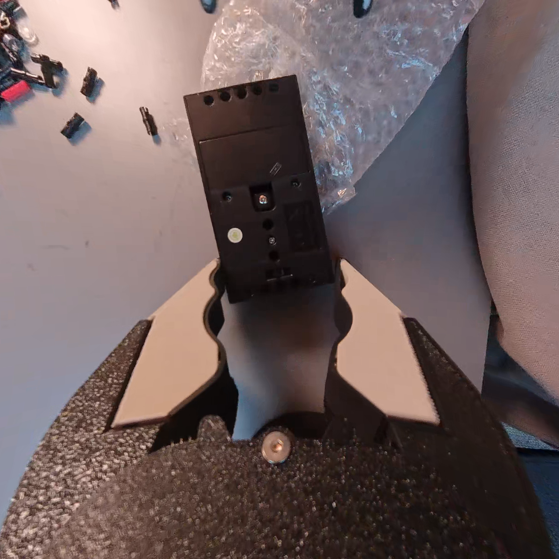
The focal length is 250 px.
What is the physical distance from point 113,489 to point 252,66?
0.656ft

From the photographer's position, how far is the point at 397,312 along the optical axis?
0.308ft

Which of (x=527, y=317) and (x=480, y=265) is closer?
(x=527, y=317)

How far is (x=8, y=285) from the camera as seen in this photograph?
157 millimetres

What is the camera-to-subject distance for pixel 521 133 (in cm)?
12.3

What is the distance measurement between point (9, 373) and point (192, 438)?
6.50 inches

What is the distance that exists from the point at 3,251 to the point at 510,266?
293mm

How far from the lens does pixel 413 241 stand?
15.7 centimetres

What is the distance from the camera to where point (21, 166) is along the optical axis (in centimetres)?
16.2

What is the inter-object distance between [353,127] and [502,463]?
15.7 cm

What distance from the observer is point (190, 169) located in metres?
0.162

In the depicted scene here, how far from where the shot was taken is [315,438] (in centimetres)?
13.4

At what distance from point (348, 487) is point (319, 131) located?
15.8 centimetres

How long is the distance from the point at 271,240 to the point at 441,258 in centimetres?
10.8

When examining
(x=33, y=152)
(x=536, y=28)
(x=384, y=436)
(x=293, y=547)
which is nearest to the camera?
(x=293, y=547)

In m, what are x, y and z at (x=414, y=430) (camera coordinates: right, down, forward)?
(0.032, 0.036, 0.058)

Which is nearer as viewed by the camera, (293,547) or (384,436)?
(293,547)

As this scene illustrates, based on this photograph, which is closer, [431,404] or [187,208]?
[431,404]

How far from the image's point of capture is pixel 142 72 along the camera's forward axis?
0.166m

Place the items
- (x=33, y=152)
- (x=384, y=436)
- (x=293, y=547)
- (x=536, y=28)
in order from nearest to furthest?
(x=293, y=547) → (x=384, y=436) → (x=536, y=28) → (x=33, y=152)

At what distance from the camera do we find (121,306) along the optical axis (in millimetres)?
156

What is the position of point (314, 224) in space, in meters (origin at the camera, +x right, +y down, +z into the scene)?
(0.018, -0.028, 0.130)

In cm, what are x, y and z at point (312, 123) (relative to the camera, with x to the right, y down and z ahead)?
(1.9, -8.8, 14.5)
